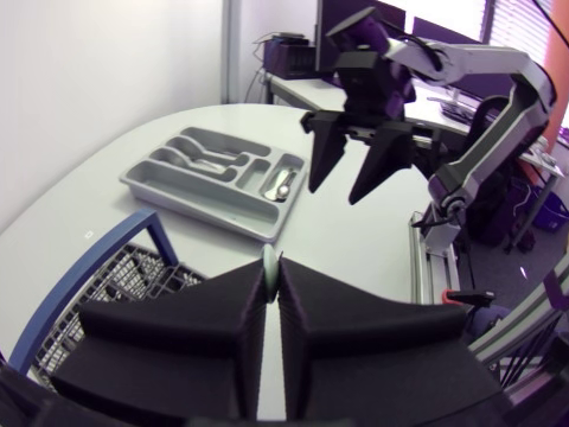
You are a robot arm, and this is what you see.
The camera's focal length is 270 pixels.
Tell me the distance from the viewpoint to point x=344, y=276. 44.5 centimeters.
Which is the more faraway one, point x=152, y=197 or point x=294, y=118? Point x=294, y=118.
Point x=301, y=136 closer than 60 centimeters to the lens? No.
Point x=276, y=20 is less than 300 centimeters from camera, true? Yes.
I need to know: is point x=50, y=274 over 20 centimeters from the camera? Yes.
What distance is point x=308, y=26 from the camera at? 185.2 centimeters.
